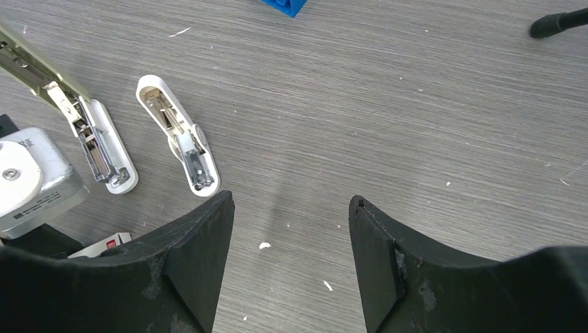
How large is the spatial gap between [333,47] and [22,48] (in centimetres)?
26.5

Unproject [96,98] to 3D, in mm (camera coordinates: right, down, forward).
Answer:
(-210, -72, 313)

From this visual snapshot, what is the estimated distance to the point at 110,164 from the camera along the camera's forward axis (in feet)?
0.89

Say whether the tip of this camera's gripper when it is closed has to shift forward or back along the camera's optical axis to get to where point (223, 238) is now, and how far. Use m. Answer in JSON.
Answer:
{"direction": "back", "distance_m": 0.019}

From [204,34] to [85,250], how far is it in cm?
23.9

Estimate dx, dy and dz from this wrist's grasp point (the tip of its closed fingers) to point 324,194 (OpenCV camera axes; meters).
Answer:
(0.029, 0.007, 0.122)

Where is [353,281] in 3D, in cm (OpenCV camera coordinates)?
(4.9, 9.6, 25.4)

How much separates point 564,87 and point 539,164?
0.08m

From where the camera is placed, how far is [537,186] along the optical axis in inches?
10.08

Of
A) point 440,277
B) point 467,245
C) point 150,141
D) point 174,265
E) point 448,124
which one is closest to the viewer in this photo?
point 440,277

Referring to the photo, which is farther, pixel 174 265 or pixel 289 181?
pixel 289 181

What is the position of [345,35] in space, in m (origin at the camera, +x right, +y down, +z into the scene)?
(0.050, -0.133, 0.302)

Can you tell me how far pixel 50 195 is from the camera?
14.2cm

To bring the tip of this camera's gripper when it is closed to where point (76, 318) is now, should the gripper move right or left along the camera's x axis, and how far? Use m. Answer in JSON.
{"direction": "left", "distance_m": 0.032}

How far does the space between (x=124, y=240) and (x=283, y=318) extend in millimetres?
160

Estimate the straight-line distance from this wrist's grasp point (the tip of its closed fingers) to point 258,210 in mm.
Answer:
130

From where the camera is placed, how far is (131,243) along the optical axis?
0.09m

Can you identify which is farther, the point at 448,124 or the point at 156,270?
the point at 448,124

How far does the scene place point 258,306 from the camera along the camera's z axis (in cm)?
25.6

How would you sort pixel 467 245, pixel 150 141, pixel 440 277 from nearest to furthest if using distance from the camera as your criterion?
pixel 440 277
pixel 467 245
pixel 150 141

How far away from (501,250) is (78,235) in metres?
0.38

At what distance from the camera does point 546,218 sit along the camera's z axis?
25.0 centimetres

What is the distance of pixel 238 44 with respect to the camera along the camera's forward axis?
0.31m

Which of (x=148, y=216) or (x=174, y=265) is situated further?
(x=148, y=216)

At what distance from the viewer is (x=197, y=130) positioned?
275 millimetres

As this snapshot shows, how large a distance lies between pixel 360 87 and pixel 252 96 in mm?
107

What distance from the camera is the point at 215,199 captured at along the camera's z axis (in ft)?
0.45
